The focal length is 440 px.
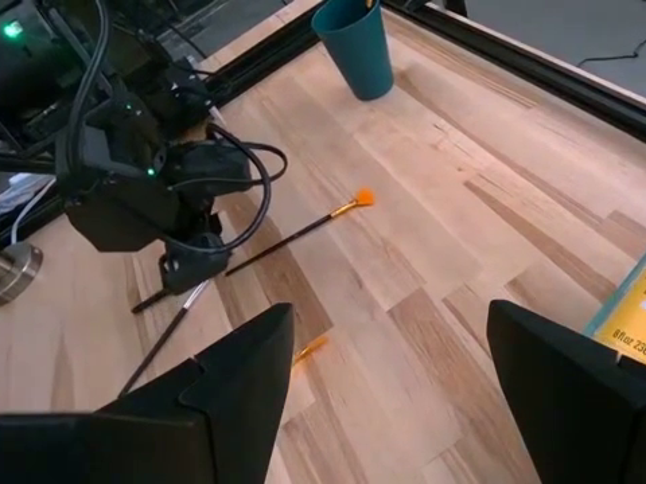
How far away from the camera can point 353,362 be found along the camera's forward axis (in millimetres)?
363

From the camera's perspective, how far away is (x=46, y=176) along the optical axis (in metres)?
0.692

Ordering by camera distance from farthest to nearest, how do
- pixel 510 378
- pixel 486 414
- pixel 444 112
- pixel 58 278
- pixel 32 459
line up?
1. pixel 58 278
2. pixel 444 112
3. pixel 486 414
4. pixel 510 378
5. pixel 32 459

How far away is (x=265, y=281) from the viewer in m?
0.452

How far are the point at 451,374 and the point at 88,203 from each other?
0.275m

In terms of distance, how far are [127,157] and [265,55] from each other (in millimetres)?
470

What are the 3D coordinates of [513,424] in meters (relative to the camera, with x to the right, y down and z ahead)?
(0.131, 0.125, 0.288)

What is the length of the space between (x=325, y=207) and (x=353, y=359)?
0.587 feet

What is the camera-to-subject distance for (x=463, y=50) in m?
0.536

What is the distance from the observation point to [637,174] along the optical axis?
35.0 centimetres

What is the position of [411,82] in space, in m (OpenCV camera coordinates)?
(0.112, -0.201, 0.542)

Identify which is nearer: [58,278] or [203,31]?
[58,278]

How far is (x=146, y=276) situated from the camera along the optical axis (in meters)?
0.535

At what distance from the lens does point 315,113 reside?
1.921ft

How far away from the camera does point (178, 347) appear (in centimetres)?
45.1

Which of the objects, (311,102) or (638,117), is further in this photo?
(311,102)

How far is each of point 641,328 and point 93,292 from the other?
56.4cm

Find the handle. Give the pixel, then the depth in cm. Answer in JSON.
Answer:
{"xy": [141, 367], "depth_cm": 45.3}
